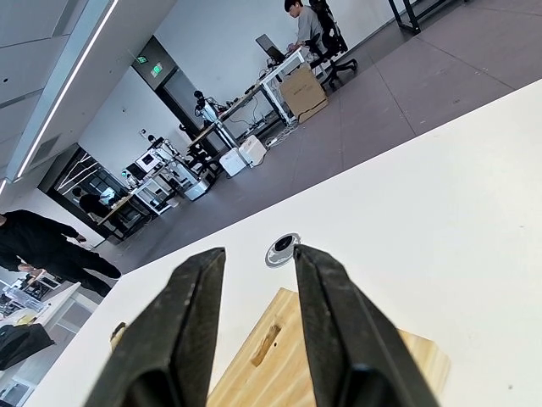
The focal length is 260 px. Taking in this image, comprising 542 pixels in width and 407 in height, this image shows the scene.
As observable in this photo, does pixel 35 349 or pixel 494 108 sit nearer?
pixel 494 108

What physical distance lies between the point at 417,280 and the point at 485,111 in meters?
0.211

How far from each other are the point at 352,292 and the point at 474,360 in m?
0.131

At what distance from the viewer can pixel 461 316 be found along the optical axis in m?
0.160

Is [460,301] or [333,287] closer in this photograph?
[333,287]

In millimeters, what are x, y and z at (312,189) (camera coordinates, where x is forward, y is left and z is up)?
(394, -71, 57)

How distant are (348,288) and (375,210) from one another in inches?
9.08

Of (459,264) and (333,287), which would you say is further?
(459,264)

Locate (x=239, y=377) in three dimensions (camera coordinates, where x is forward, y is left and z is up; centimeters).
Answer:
(19.3, 2.0, -11.3)

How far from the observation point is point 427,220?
0.735 feet

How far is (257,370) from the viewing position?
186 mm

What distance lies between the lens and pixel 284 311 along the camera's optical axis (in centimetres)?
21.1

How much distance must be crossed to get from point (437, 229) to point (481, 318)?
81 mm

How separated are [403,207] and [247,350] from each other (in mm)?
195

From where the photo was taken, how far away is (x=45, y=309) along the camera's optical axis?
1.143m

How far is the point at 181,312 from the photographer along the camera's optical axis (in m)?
0.063

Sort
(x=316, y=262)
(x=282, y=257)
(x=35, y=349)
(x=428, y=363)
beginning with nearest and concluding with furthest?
(x=316, y=262), (x=428, y=363), (x=282, y=257), (x=35, y=349)

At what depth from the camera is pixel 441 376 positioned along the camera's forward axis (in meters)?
0.139

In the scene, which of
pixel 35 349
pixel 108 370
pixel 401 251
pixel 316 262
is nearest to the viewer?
pixel 108 370

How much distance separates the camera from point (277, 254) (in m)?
0.337

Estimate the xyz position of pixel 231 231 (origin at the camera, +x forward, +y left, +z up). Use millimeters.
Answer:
(486, 66, -10)

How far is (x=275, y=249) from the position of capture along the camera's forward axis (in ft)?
1.143
